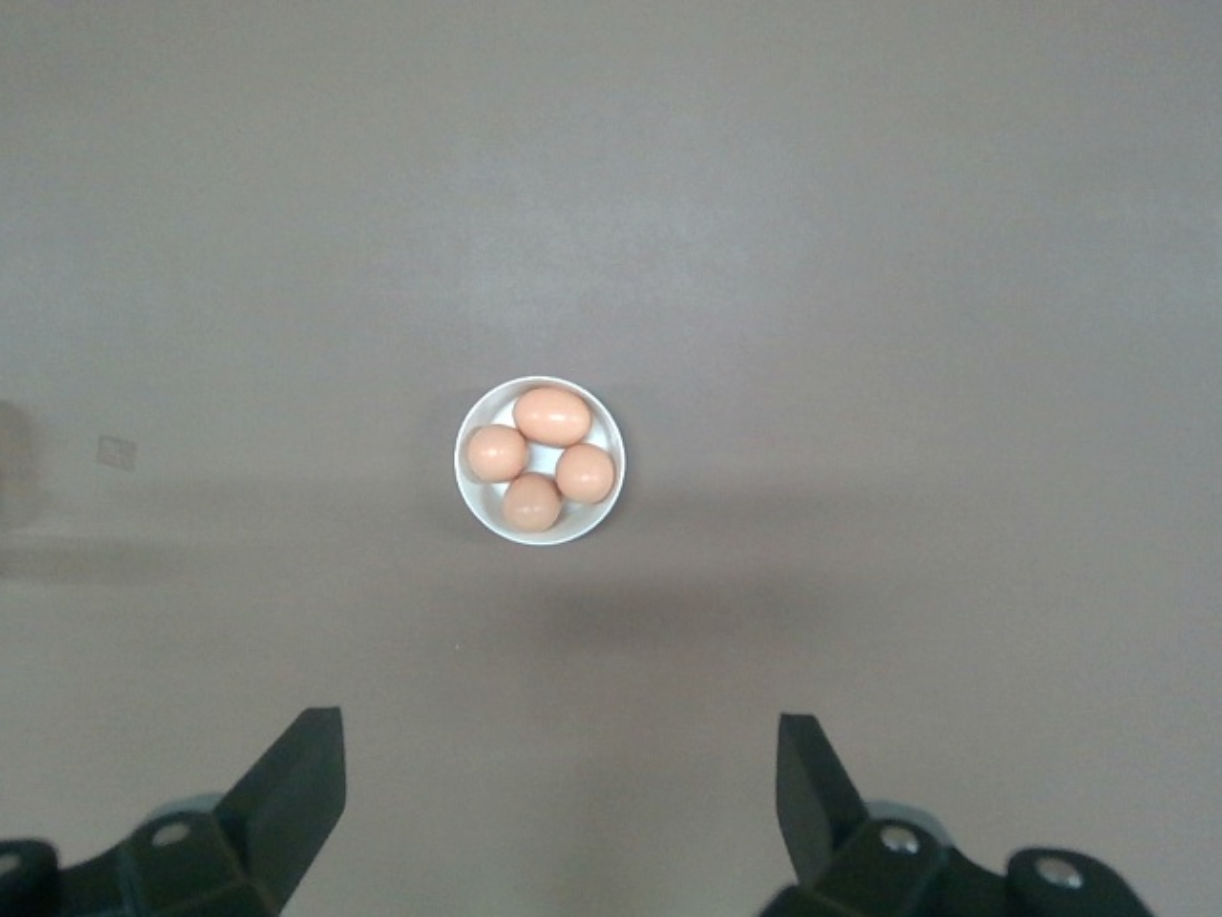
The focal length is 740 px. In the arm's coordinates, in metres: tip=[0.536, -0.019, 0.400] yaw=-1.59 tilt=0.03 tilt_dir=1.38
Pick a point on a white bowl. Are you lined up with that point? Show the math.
White bowl: pixel (493, 409)
Spot straight below the gripper: (609, 490)
Gap right in the picture ≈ -0.083 m
Gap up in the picture ≈ 0.056 m
Picture right, in the arm's axes = (cos(yaw), sin(yaw)) = (cos(-1.59), sin(-1.59)) = (-0.019, -1.000)
Picture up, in the arm's axes = (-sin(yaw), cos(yaw)) = (1.000, -0.019)
Move = gap right × picture right + gap up × picture up = -0.083 × (-0.019, -1.000) + 0.056 × (1.000, -0.019) = (0.058, 0.082) m
Target = tip + move = (0.536, -0.019) + (0.058, 0.082) = (0.594, 0.063) m
Length of the move = √(0.058² + 0.082²) = 0.100 m
Lined up (within 0.02 m)? 0.100 ≥ 0.02, so no
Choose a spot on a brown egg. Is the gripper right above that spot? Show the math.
Brown egg: pixel (531, 497)
Spot straight below the gripper: (609, 490)
Gap right in the picture ≈ -0.055 m
Gap up in the picture ≈ -0.004 m
Picture right, in the arm's axes = (cos(yaw), sin(yaw)) = (cos(-1.59), sin(-1.59)) = (-0.019, -1.000)
Picture up, in the arm's axes = (-sin(yaw), cos(yaw)) = (1.000, -0.019)
Move = gap right × picture right + gap up × picture up = -0.055 × (-0.019, -1.000) + (-0.004) × (1.000, -0.019) = (-0.003, 0.055) m
Target = tip + move = (0.536, -0.019) + (-0.003, 0.055) = (0.533, 0.036) m
Length of the move = √((-0.003)² + 0.055²) = 0.055 m
Lined up (within 0.02 m)? 0.055 ≥ 0.02, so no
